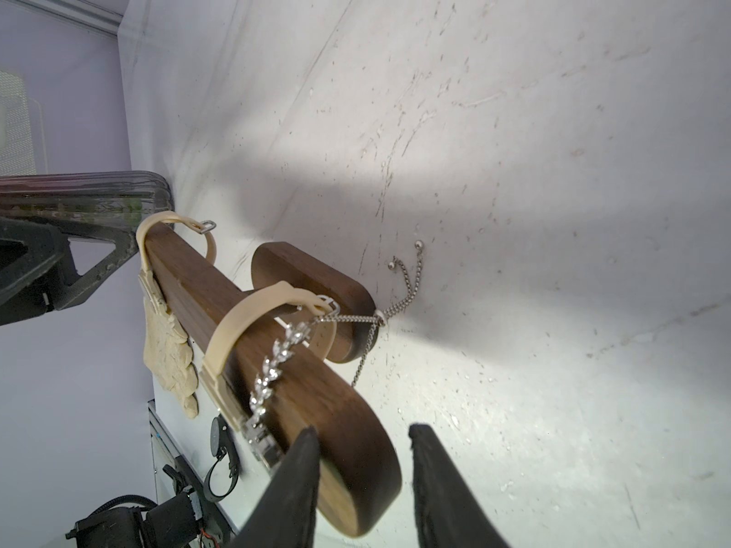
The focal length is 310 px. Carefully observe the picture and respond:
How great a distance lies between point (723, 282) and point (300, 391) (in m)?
0.138

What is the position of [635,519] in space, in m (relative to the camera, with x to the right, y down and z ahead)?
(0.100, 0.085, 0.117)

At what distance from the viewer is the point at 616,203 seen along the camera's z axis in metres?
0.110

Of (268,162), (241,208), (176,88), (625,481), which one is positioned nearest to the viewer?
(625,481)

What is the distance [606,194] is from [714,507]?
0.334 feet

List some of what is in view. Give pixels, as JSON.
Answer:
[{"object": "silver chain watch", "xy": [271, 370]}]

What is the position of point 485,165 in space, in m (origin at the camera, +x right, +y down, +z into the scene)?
(0.055, -0.046, 0.139)

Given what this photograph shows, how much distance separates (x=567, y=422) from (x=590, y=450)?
0.011 m

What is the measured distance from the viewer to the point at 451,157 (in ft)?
0.492

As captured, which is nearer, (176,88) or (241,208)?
(241,208)

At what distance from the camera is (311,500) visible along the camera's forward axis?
80 millimetres

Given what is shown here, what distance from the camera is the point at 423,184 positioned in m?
0.162

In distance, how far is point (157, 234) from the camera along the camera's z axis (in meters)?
0.218

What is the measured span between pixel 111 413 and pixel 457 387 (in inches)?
30.78

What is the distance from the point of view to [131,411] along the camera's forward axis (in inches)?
26.23

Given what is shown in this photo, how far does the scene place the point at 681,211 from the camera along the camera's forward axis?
10.0cm

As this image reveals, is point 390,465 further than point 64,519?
No

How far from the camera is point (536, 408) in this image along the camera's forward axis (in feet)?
0.448
